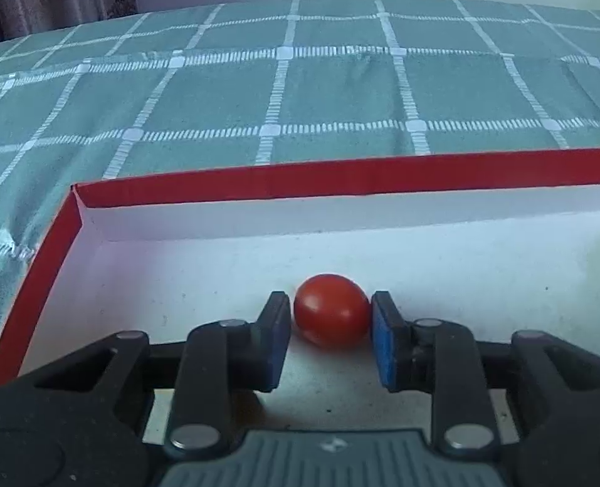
[request] Which one is closer to the lens, the red-rimmed box at [246, 180] or the spot at pixel [389, 8], in this image?
A. the spot at pixel [389, 8]
B. the red-rimmed box at [246, 180]
[reply] B
[request] Of the spot at pixel [260, 173] and the spot at pixel [311, 85], is the latter farther from the camera?
A. Yes
B. No
[reply] A
[request] Which of the spot at pixel [12, 9] and the spot at pixel [63, 222] is at the front, depth-wise?
A. the spot at pixel [63, 222]
B. the spot at pixel [12, 9]
[reply] A
[request] Tell me if the spot at pixel [456, 407] is beyond 9.2 cm from the camera.
A. No
B. Yes
[reply] A
